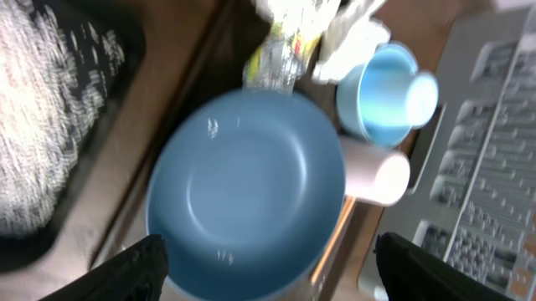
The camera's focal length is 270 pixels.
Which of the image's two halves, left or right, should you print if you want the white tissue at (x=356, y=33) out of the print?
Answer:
left
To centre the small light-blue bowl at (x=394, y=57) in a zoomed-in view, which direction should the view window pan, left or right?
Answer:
right
